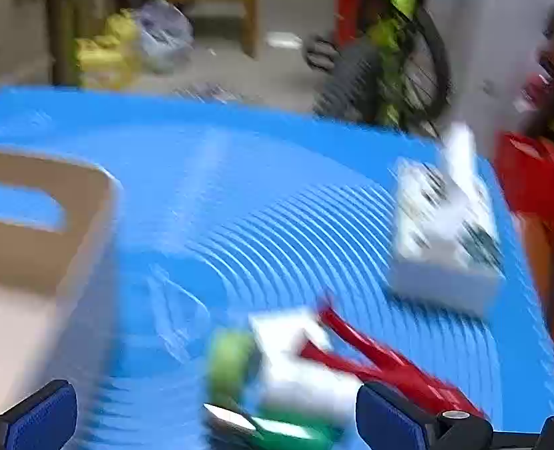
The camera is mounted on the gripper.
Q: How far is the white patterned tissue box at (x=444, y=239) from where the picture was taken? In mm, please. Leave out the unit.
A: 354
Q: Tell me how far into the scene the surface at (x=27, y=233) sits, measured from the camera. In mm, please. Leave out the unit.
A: 329
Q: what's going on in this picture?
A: it's a blurry view of a bright blue surface with a tissue box, a cardboard-coloured container and some red, green and white items on it, with a bike in the background.
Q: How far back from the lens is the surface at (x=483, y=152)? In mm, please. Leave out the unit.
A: 1488
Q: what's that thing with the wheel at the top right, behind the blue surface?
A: a bike
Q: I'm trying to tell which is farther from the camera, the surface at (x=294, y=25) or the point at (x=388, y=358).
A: surface at (x=294, y=25)
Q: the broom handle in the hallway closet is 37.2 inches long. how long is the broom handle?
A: 37.2 inches
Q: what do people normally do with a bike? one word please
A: riding
